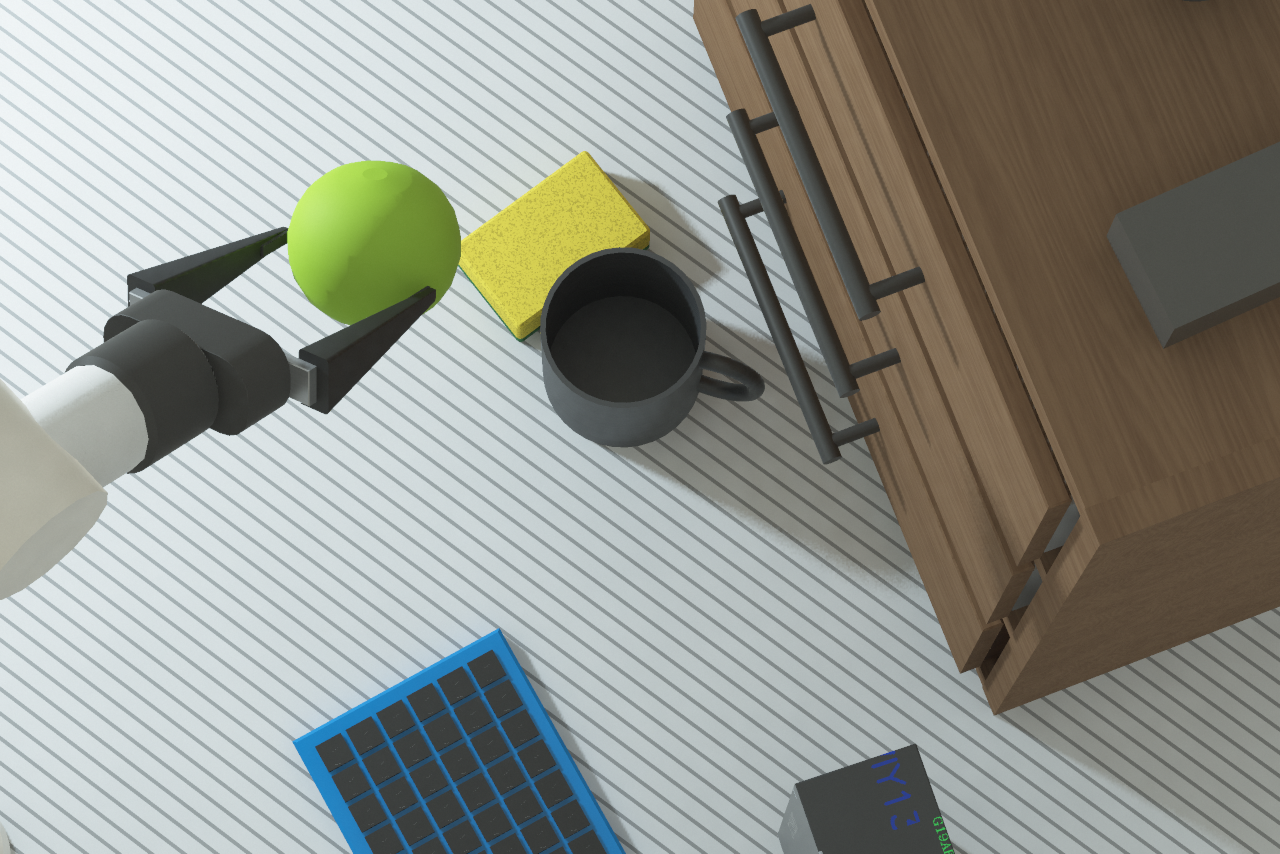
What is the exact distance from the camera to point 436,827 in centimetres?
210.5

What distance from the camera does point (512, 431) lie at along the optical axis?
2171 millimetres

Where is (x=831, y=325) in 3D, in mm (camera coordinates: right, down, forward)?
(96, -51, 1939)

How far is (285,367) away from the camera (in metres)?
1.720

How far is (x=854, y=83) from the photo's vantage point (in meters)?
1.785

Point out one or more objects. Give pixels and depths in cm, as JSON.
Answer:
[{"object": "sponge", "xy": [547, 240], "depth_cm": 216.4}]

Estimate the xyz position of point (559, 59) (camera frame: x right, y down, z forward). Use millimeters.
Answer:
(-46, -212, 2222)

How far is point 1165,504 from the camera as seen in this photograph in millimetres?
1682

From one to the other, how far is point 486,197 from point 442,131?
0.047 m

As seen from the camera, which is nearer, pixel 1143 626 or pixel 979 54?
pixel 979 54

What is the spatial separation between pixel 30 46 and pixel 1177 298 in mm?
821

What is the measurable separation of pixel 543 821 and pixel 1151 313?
1.846 feet

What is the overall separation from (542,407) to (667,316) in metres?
0.088

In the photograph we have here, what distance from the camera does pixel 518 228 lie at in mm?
2165

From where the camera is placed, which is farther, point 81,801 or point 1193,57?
point 81,801

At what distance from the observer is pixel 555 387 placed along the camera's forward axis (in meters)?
2.114

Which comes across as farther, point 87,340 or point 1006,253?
point 87,340

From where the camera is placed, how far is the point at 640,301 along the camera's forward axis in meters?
2.185
